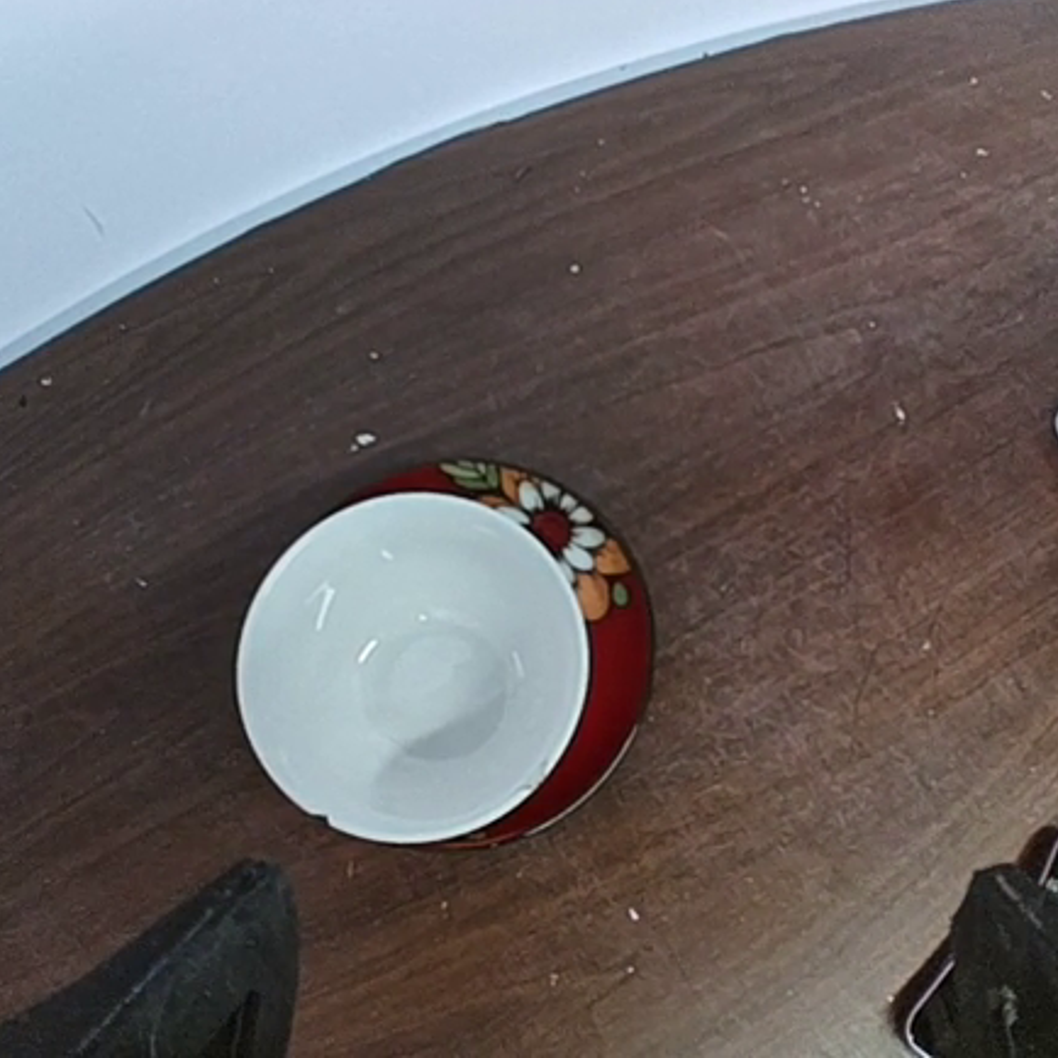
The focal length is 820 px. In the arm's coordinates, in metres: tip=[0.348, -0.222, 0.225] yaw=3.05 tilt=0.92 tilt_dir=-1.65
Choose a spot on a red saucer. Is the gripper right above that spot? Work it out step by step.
Red saucer: at (600, 569)
Going straight down, the gripper lands at: (632, 909)
Offset right in the image ≈ -0.013 m
Offset up in the image ≈ 0.131 m
Image right, in the arm's axes = (cos(yaw), sin(yaw)) = (cos(3.05), sin(3.05)) = (-0.996, 0.091)
Image up, in the arm's axes = (-sin(yaw), cos(yaw)) = (-0.091, -0.996)
Move = offset right × image right + offset up × image up = -0.013 × (-0.996, 0.091) + 0.131 × (-0.091, -0.996) = (0.001, -0.132) m
Goal = tip + move = (0.348, -0.222) + (0.001, -0.132) = (0.349, -0.354) m
Length of the move = √(0.001² + (-0.132)²) = 0.132 m
Lined up (within 0.02 m)? 0.132 ≥ 0.02, so no
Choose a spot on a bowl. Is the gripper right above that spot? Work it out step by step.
Bowl: at (415, 669)
Going straight down, the gripper lands at: (632, 909)
Offset right in the image ≈ -0.081 m
Offset up in the image ≈ 0.085 m
Image right, in the arm's axes = (cos(yaw), sin(yaw)) = (cos(3.05), sin(3.05)) = (-0.996, 0.091)
Image up, in the arm's axes = (-sin(yaw), cos(yaw)) = (-0.091, -0.996)
Move = offset right × image right + offset up × image up = -0.081 × (-0.996, 0.091) + 0.085 × (-0.091, -0.996) = (0.073, -0.092) m
Goal = tip + move = (0.348, -0.222) + (0.073, -0.092) = (0.421, -0.314) m
Length of the move = √(0.073² + (-0.092)²) = 0.117 m
Lined up (within 0.02 m)? 0.117 ≥ 0.02, so no
